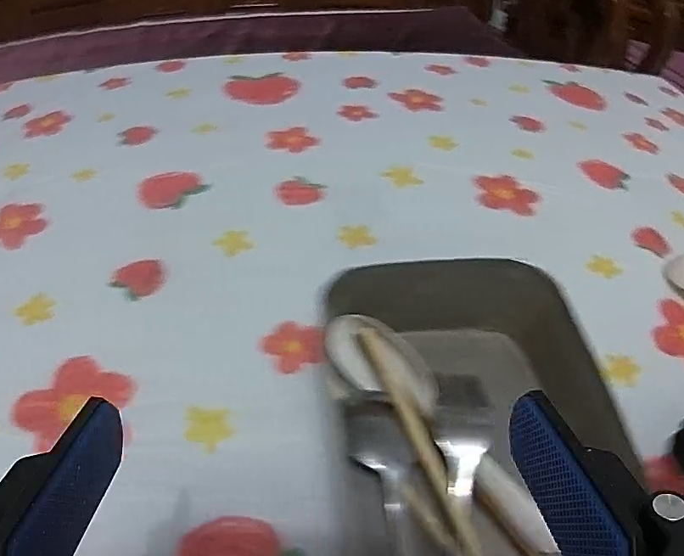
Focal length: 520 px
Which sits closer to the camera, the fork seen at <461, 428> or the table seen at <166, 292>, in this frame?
the fork
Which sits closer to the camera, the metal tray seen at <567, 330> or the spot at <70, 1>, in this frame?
the metal tray seen at <567, 330>
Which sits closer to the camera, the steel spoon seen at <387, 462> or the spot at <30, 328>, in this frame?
the steel spoon seen at <387, 462>
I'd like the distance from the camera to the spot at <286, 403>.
25.7 centimetres
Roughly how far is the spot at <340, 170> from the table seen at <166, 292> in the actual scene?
17.7 centimetres
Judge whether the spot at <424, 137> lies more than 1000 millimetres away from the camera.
nope
